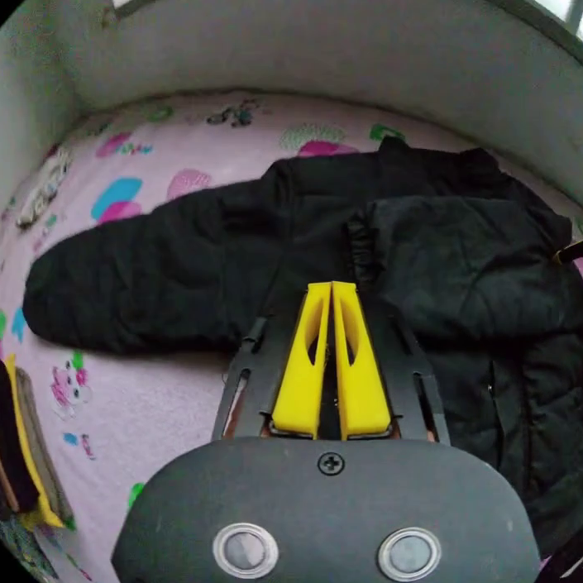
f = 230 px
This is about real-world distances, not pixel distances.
How far is the point at (426, 212) to the point at (411, 469)? Roughly is fine.

23 centimetres

10 centimetres: is the point at (426, 212) farther than that from the camera?

yes

Which is closest to the camera between the point at (411, 469) and the point at (354, 155)?

the point at (411, 469)

Which one is more distant from the lens: the point at (284, 146) or the point at (183, 431)?

the point at (284, 146)

Need depth of the point at (485, 172) from the camera. Roughly is fine.

24 centimetres

camera to the point at (392, 289) distance pls
Roughly is fine.

18 centimetres

